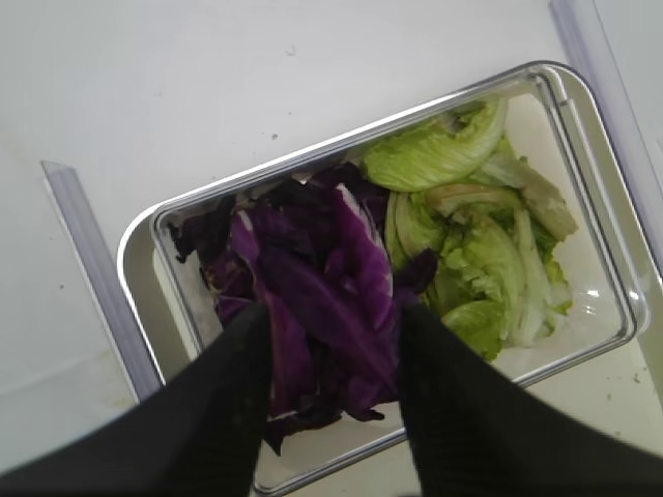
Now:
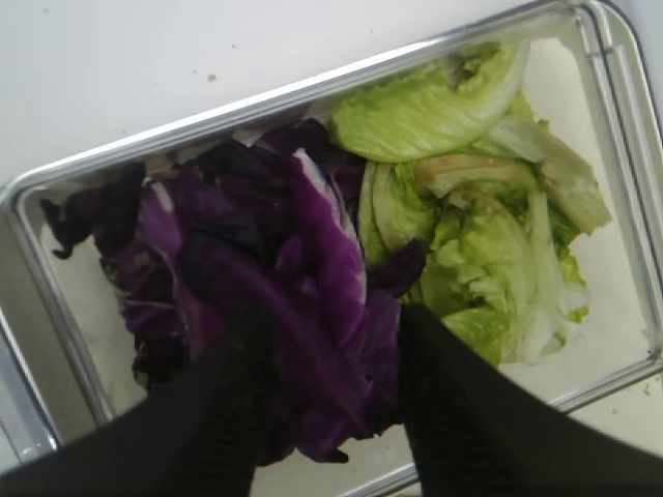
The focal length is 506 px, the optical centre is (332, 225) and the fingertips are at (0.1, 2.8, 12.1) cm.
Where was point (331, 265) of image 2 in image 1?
[366, 268]
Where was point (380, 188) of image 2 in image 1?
[401, 211]
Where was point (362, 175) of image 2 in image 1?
[386, 202]
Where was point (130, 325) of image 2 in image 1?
[220, 315]
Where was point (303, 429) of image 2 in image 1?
[349, 393]
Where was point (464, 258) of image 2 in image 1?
[467, 262]
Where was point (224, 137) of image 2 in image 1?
[285, 177]
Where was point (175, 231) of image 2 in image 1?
[254, 244]
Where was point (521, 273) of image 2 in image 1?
[512, 272]
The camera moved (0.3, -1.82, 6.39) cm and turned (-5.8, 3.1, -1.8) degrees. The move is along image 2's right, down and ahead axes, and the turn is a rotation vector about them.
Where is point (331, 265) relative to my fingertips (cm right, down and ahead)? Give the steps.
Same point in image 1: (366, 268)
Lens distortion: small
Without the rotation = (366, 268) rotated by (5.8, -3.1, 1.8) degrees = (338, 217)
Parallax in y = 217 - 265 = -48 px
Pixels from centre = 217 - 225 = -8 px
Depth = (focal length * move down - pixels from centre * move ahead) / parallax = (506 * (-1.82) - (-8) * 6.39) / (-48) = (-920.92 - (-51.12)) / (-48) = -869.8 / (-48) = 18.1 cm
Right of the camera = (x - centre x) * depth / focal length = (331 - 332) * 18.1 / 506 = 0.0 cm
Down from the camera = (y - centre y) * depth / focal length = (265 - 225) * 18.1 / 506 = 1.4 cm
From the fingertips = (right, down, depth) - fingertips = (0.0, 1.4, 18.1) - (0.1, 2.8, 12.1) = (-0.1, -1.4, 6.0) cm
Would the fingertips close on that exact spot? no
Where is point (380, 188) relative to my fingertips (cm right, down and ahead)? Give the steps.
Same point in image 1: (401, 211)
Lens distortion: small
Without the rotation = (401, 211) rotated by (5.8, -3.1, 1.8) degrees = (375, 161)
Parallax in y = 161 - 188 = -27 px
Pixels from centre = 161 - 225 = -64 px
Depth = (focal length * move down - pixels from centre * move ahead) / parallax = (506 * (-1.82) - (-64) * 6.39) / (-27) = (-920.92 - (-408.96)) / (-27) = -511.96 / (-27) = 19.0 cm
Right of the camera = (x - centre x) * depth / focal length = (380 - 332) * 19.0 / 506 = 1.8 cm
Down from the camera = (y - centre y) * depth / focal length = (188 - 225) * 19.0 / 506 = -1.4 cm
From the fingertips = (right, down, depth) - fingertips = (1.8, -1.4, 19.0) - (0.1, 2.8, 12.1) = (1.7, -4.2, 6.9) cm
Would the fingertips close on that exact spot? no
